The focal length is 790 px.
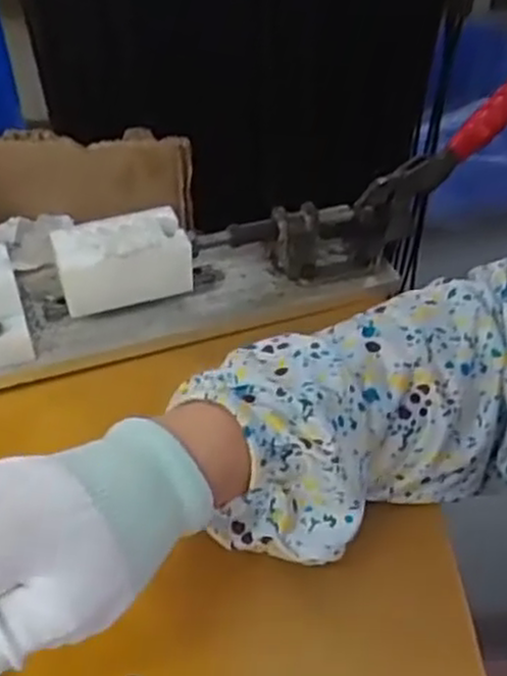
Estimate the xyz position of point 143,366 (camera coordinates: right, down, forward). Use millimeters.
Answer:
(-61, 16, 432)

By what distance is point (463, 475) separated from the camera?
35.7 cm

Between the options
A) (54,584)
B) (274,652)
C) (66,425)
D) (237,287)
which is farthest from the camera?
(237,287)

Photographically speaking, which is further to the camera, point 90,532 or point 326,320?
point 326,320

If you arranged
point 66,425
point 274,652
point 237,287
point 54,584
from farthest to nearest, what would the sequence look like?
point 237,287 > point 66,425 > point 274,652 > point 54,584

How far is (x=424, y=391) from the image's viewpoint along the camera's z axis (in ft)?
1.11

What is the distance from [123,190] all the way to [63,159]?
4.2 cm

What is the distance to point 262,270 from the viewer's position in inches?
18.65

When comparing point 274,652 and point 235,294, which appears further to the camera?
point 235,294

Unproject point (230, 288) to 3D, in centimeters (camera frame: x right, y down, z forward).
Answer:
(-1.4, -2.8, 45.8)

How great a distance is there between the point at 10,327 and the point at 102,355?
0.05 m

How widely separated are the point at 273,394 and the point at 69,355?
0.526 ft

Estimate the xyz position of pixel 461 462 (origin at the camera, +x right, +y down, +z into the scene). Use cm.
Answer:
(9.2, 5.5, 35.1)

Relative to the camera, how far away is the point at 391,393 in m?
0.33

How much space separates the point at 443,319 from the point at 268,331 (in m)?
0.12

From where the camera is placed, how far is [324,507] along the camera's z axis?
0.32 metres

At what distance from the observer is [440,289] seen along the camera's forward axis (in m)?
0.37

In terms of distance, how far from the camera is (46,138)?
49.0cm

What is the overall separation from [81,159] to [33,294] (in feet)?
0.34

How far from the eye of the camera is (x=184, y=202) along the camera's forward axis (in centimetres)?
51.0

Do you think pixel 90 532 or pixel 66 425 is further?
pixel 66 425

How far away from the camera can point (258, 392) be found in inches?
11.93

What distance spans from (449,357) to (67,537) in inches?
7.27
